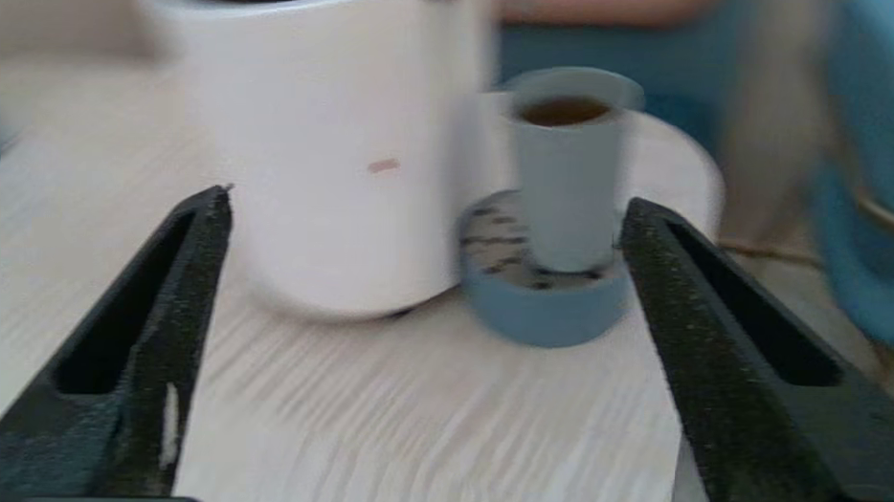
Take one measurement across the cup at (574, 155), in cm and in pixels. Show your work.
True size ~ 13.3 cm
Opposite edges: (570, 273), (577, 68)
Size in the image = sqrt((577 - 570)**2 + (273 - 68)**2) = 205 px
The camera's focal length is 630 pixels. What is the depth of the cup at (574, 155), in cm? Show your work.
Distance = focal length * true size / size in the image = 630 * 13.3 / 205 = 40.9 cm
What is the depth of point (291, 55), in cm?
35.9
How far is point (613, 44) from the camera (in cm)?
122.7
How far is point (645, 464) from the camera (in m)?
0.358
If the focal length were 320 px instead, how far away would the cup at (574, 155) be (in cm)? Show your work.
Distance = focal length * true size / size in the image = 320 * 13.3 / 205 = 20.8 cm
